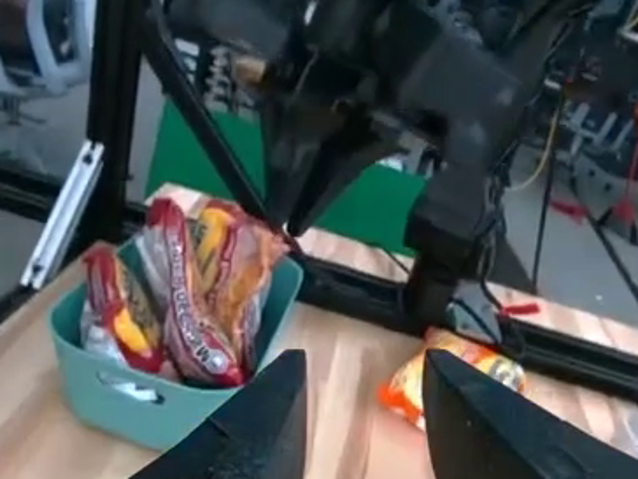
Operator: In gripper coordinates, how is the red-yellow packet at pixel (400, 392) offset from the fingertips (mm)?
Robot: right 49 mm; down 203 mm; forward 338 mm
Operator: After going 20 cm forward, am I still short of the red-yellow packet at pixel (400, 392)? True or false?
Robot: true
